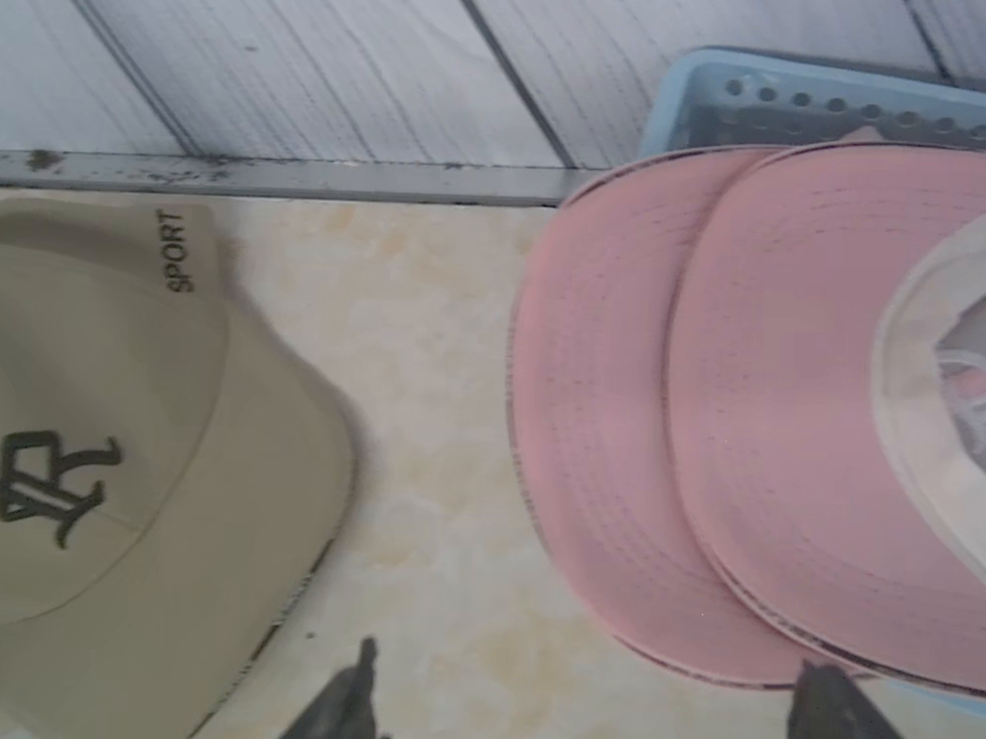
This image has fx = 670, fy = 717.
Q1. Looking at a transparency of this image from its reverse side, is the pink caps at [837, 408] to the left or right?
A1. left

Q2. Placing a thin print of this photo face down on a lightbox and looking down through the paper, which side would the pink caps at [837, 408] appear on: left or right?
A2. left

